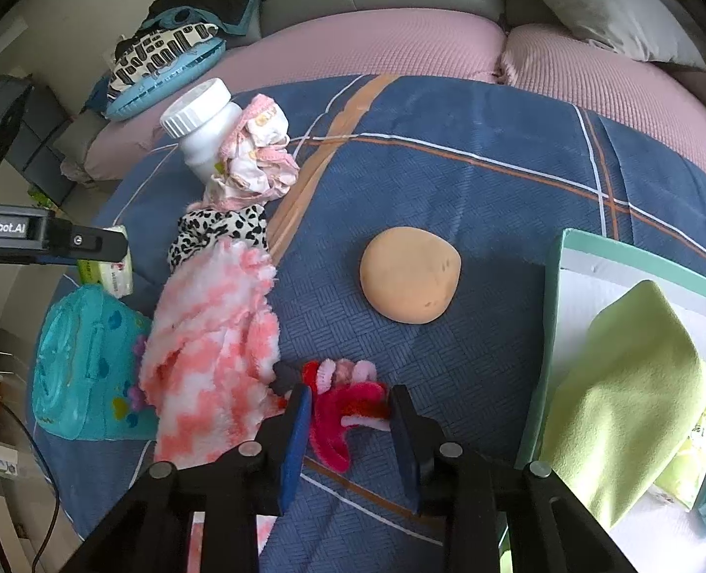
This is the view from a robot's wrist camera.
The range from the camera to the spot at (388, 119) is 223 millimeters.
Of the spot at (293, 437) and the spot at (577, 218), the camera is farther from the spot at (577, 218).
The estimated depth of the spot at (568, 471) from the camera is 66 millimeters.
The depth of the spot at (564, 511) is 45 millimeters.
